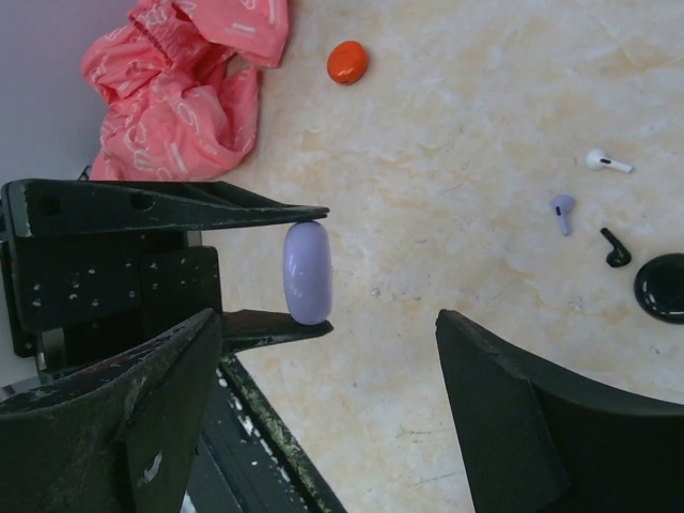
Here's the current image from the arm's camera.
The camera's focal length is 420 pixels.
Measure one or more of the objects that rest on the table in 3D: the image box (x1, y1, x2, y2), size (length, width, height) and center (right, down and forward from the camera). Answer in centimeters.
orange round object: [327, 41, 369, 84], [4.6, 4.3, 2.1], [0.8, -21.7, 47.5] cm

